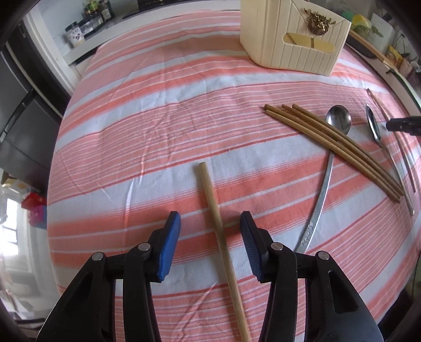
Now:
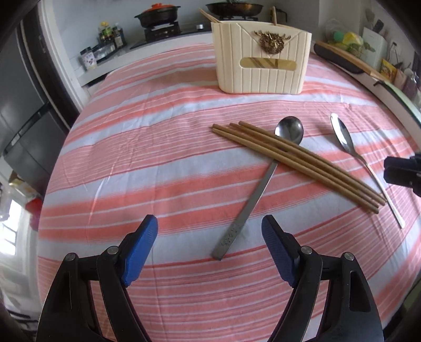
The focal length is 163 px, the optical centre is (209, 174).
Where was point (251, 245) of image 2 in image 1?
[323, 240]
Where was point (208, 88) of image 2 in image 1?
[240, 59]
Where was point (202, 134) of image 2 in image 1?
[255, 116]
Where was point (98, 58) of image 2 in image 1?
[85, 32]
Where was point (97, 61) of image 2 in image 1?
[85, 36]
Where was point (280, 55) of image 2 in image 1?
[322, 37]
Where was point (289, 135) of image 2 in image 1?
[340, 126]
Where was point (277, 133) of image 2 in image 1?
[328, 121]
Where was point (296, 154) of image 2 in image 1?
[345, 145]
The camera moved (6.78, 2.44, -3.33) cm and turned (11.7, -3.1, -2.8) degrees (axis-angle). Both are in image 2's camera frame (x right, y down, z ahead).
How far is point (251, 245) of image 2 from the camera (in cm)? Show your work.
Match in image 1: (323, 240)
Lens distortion: too large to triangulate
Depth ≈ 12.2 cm
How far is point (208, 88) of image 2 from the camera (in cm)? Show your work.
Match in image 1: (240, 59)
Lens distortion: too large to triangulate
Depth ≈ 26.3 cm
